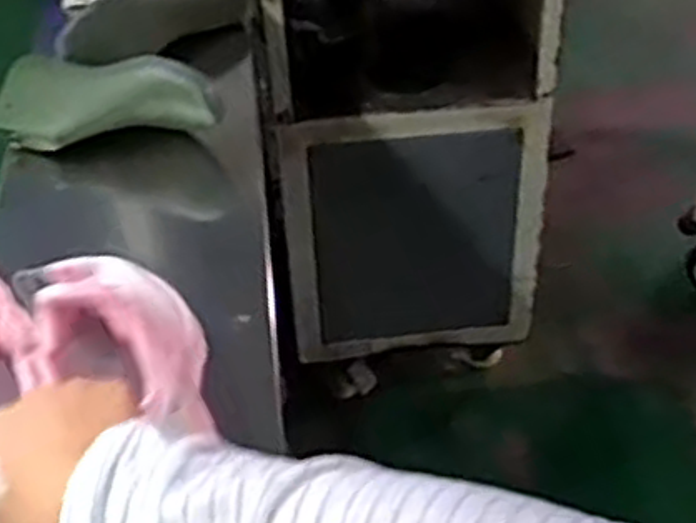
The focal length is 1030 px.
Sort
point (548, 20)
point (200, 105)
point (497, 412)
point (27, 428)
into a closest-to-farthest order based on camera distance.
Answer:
point (27, 428)
point (200, 105)
point (548, 20)
point (497, 412)

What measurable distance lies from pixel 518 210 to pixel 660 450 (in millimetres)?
419

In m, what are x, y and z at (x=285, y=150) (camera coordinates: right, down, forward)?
(-0.079, -0.141, 1.324)

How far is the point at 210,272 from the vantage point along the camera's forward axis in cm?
100.9

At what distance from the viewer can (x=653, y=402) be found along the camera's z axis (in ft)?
4.919

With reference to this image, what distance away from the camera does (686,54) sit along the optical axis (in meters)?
1.867

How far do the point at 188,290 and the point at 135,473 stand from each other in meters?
0.552

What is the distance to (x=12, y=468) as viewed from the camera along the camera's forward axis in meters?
0.519

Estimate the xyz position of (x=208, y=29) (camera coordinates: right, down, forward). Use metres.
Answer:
(-0.144, -0.242, 1.083)

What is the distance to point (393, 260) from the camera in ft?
4.783

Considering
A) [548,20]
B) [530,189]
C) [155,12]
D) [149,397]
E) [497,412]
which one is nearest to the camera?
[149,397]

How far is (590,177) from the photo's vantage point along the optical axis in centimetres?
187.7

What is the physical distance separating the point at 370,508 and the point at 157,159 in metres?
0.623

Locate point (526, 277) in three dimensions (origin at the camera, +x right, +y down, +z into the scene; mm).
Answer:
(261, 23, 1483)

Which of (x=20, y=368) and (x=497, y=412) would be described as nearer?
(x=20, y=368)

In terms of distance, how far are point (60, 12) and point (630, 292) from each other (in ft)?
3.552

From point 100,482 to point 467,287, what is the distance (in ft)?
3.499

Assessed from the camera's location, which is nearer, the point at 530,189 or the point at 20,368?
the point at 20,368

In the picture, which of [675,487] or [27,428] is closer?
[27,428]

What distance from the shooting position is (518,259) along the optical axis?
1.469m

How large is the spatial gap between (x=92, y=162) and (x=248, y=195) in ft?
0.483

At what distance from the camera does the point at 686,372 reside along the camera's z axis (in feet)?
5.857

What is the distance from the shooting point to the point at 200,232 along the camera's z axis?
3.284 feet
